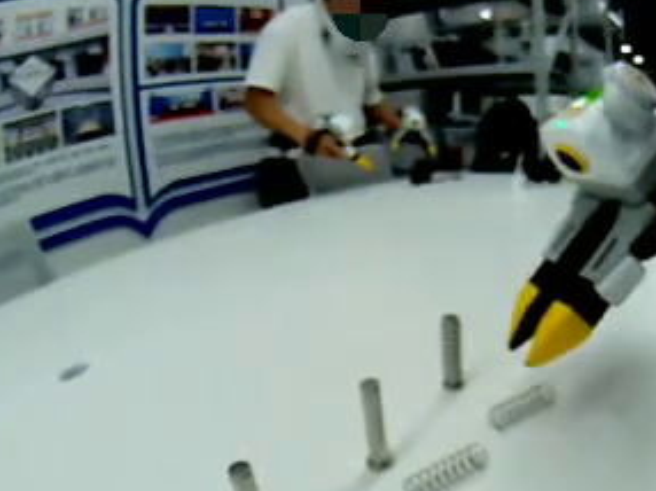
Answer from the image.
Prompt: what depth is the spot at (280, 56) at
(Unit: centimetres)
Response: 147.9 cm

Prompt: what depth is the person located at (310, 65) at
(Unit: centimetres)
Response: 150.7 cm

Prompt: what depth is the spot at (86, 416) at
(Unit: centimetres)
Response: 38.2 cm

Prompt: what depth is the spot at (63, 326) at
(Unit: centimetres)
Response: 64.3 cm

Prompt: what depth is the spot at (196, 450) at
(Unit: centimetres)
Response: 31.5 cm

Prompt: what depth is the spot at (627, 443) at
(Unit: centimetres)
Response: 24.5 cm

